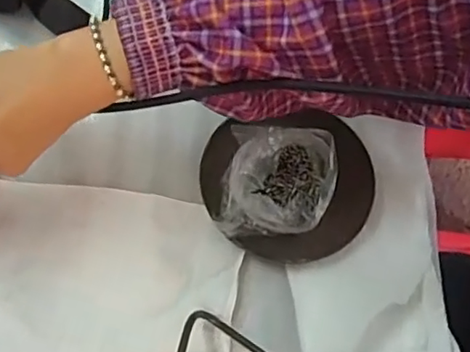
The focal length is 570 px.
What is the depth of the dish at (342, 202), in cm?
38.5
